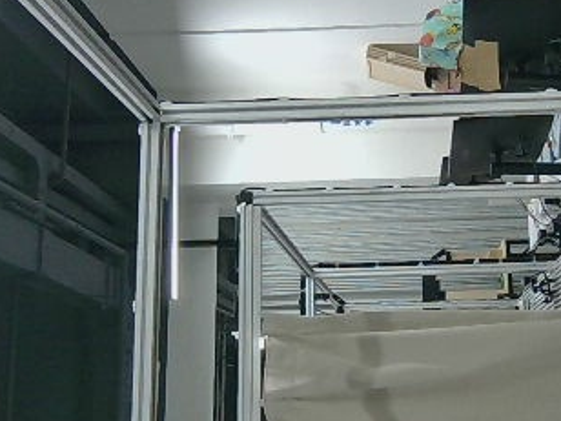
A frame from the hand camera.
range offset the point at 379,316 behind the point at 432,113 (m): 0.54
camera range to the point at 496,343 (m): 1.81
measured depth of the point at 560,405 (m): 1.77
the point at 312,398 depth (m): 1.88
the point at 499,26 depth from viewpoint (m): 2.11
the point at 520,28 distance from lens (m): 2.11
